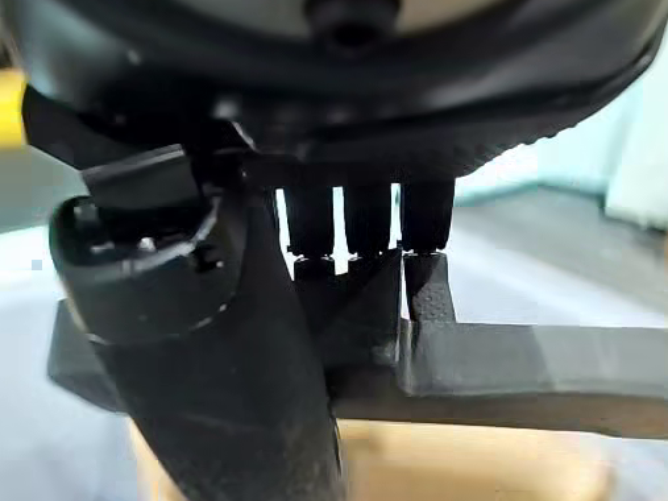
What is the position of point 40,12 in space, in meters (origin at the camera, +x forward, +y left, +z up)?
(0.047, 0.034, 0.027)

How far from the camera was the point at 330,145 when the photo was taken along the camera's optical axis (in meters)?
0.059

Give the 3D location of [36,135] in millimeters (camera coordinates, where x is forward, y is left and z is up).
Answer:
(56, 41, 16)

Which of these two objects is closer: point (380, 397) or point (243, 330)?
point (243, 330)

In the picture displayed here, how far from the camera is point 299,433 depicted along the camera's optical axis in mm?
69

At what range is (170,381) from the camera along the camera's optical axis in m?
0.060

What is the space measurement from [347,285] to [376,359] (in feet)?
0.078

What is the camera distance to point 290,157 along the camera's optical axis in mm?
71

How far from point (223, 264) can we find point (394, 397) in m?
0.053

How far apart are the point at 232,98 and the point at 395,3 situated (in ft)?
0.073

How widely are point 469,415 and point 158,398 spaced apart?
6.8cm

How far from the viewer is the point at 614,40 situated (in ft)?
0.164

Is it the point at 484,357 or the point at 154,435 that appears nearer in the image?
the point at 154,435

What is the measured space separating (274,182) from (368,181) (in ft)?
0.057

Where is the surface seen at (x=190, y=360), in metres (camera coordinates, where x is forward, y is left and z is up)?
(0.058, 0.022, -0.017)

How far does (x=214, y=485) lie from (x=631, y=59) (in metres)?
0.092

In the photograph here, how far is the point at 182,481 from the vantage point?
70 millimetres

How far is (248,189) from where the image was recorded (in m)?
0.061

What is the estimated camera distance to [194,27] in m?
0.048

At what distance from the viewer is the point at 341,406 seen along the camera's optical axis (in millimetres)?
88

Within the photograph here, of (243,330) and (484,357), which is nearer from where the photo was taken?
(243,330)
